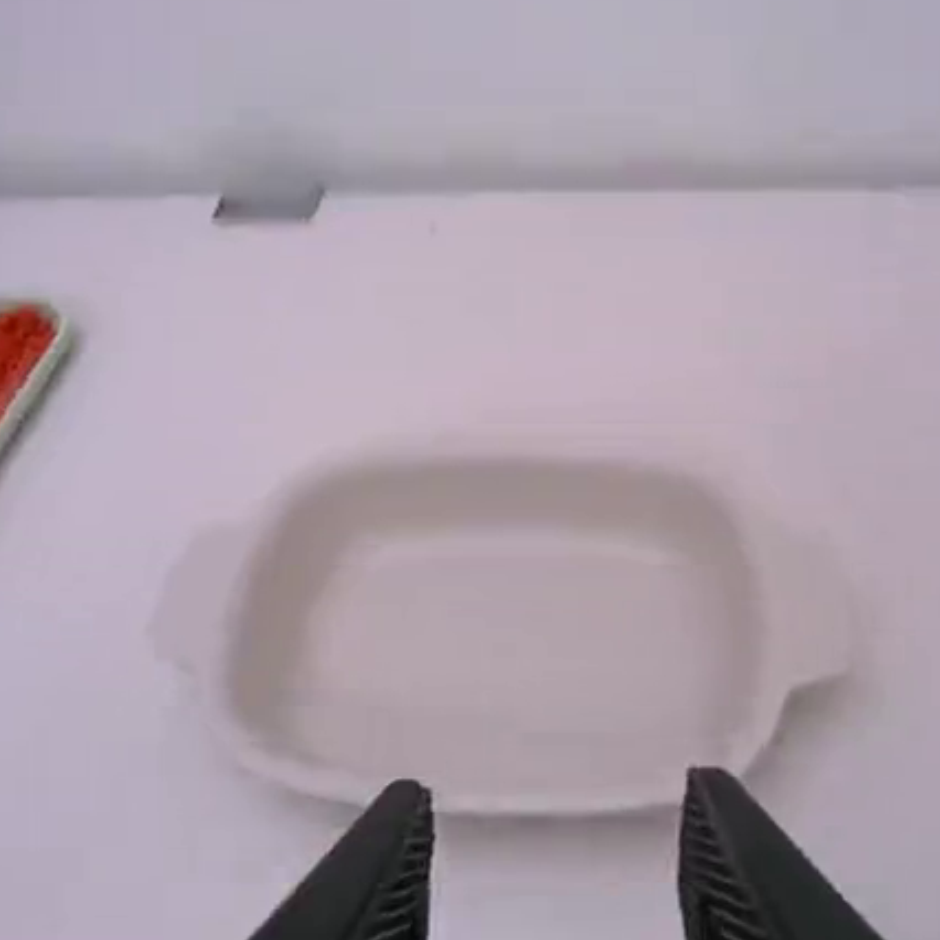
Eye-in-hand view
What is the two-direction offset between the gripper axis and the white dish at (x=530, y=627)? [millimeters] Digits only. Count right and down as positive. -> (-11, 116)
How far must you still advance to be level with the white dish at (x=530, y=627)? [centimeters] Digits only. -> 21.0
